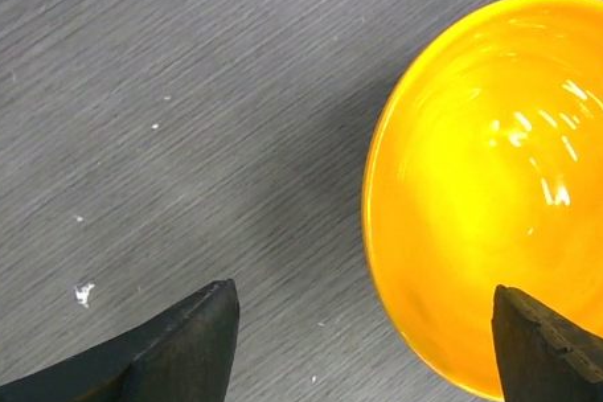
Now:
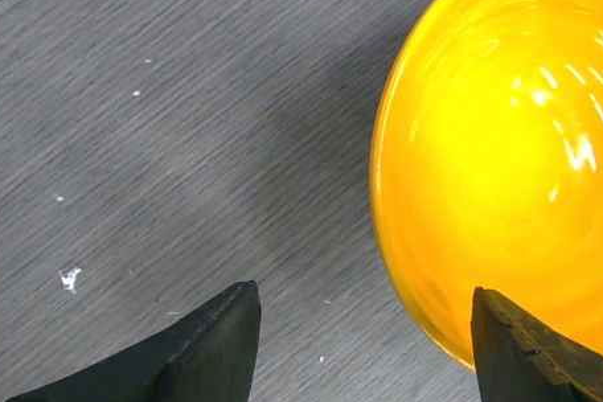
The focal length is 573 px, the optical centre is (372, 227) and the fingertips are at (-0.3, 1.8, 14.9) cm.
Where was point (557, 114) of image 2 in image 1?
[532, 153]
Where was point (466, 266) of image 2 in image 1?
[450, 290]
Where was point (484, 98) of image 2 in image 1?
[467, 138]
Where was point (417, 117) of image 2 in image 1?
[406, 152]
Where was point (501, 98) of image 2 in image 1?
[482, 139]
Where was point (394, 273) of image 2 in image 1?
[384, 295]
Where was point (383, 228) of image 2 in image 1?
[373, 252]
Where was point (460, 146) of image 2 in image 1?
[446, 181]
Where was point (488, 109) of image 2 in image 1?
[470, 148]
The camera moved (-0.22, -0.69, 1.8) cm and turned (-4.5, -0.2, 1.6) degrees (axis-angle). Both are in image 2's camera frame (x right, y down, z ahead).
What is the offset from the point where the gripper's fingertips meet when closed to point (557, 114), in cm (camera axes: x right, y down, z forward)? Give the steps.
Same point in image 1: (532, 153)
Lens distortion: small
Without the rotation = (532, 153) rotated by (4.5, 0.2, -1.6) degrees = (534, 102)
Shift in x = 534 - 557 = -23 px
Pixels from centre = 534 - 372 = 162 px
Depth = (focal length × move right - pixels from centre × move ahead) / shift = (573 × (-0.22) - 162 × 1.8) / (-23) = (-126.06 - 291.6) / (-23) = -417.66 / (-23) = 18.2 cm
Right of the camera = (x - centre x) × depth / focal length = (557 - 372) × 18.2 / 573 = 5.9 cm
Down from the camera = (y - centre y) × depth / focal length = (114 - 227) × 18.2 / 573 = -3.6 cm
Offset = (right, down, depth) - fingertips = (5.9, -3.6, 18.2) - (-0.3, 1.8, 14.9) = (6.2, -5.4, 3.3) cm
Between the fingers? no
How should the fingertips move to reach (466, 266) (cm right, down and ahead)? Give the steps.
Same point in image 1: (450, 290)
Lens distortion: small
Without the rotation = (450, 290) rotated by (4.5, 0.2, -1.6) degrees = (453, 243)
Shift in y = 243 - 266 = -23 px
Pixels from centre = 243 - 227 = 16 px
Depth = (focal length × move down - pixels from centre × move ahead) / shift = (573 × (-0.69) - 16 × 1.8) / (-23) = (-395.37 - 28.8) / (-23) = -424.17 / (-23) = 18.4 cm
Right of the camera = (x - centre x) × depth / focal length = (466 - 372) × 18.4 / 573 = 3.0 cm
Down from the camera = (y - centre y) × depth / focal length = (266 - 227) × 18.4 / 573 = 1.3 cm
Offset = (right, down, depth) - fingertips = (3.0, 1.3, 18.4) - (-0.3, 1.8, 14.9) = (3.3, -0.5, 3.5) cm
Between the fingers? no
